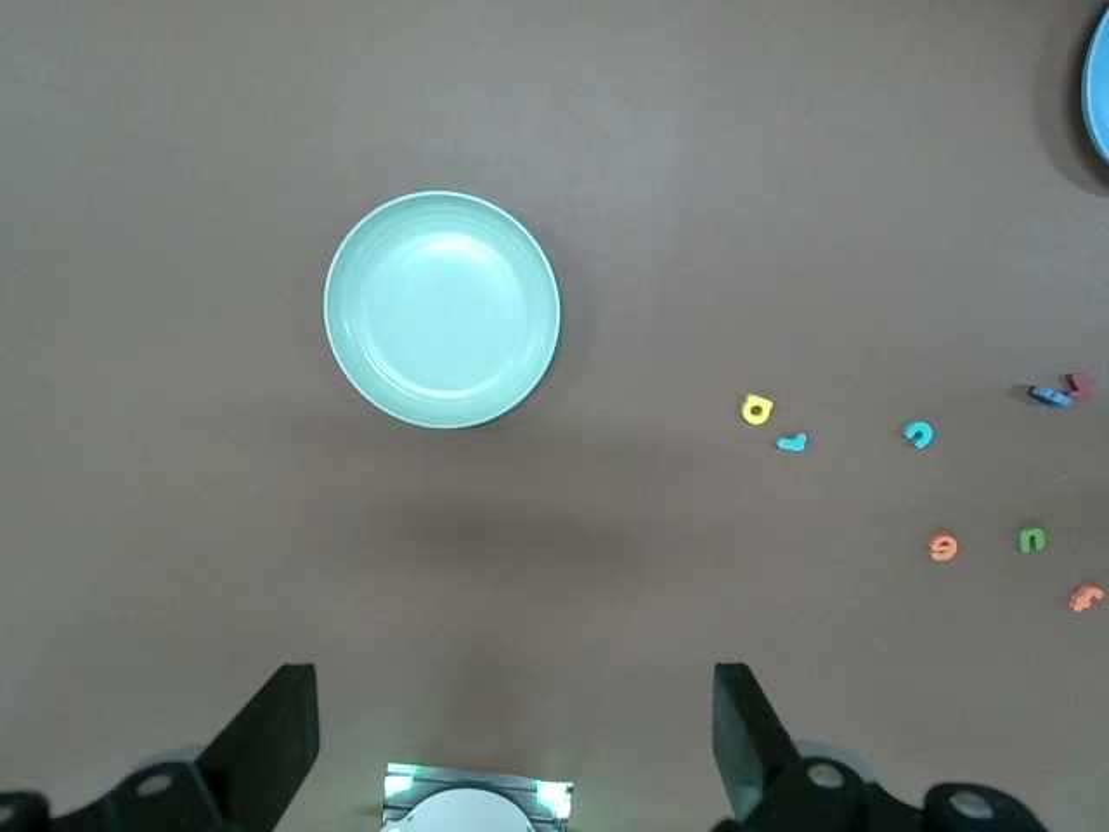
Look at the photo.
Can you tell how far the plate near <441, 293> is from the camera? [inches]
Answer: Approximately 22.8 inches.
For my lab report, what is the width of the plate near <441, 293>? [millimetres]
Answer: Approximately 197 millimetres.
